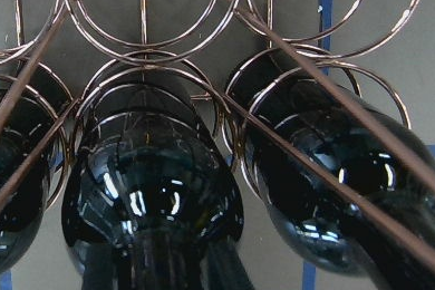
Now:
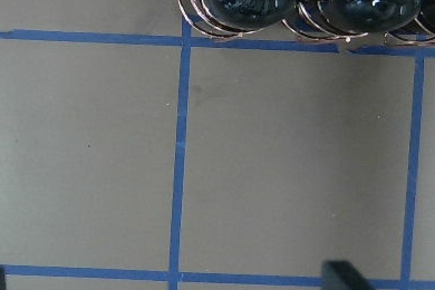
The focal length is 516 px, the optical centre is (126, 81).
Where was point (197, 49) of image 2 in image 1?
hidden
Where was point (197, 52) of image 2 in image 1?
hidden
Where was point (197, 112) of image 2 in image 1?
hidden
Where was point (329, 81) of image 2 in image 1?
hidden
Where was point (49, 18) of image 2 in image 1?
out of view
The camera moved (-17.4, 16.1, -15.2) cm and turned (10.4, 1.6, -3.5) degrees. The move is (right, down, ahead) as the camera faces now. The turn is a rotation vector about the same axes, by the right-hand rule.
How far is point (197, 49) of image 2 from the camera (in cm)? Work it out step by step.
Match in image 1: hidden, so can't triangulate
Depth ≈ 52.1 cm
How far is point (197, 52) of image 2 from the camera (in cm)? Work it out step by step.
Match in image 1: hidden, so can't triangulate
Depth ≈ 52.1 cm
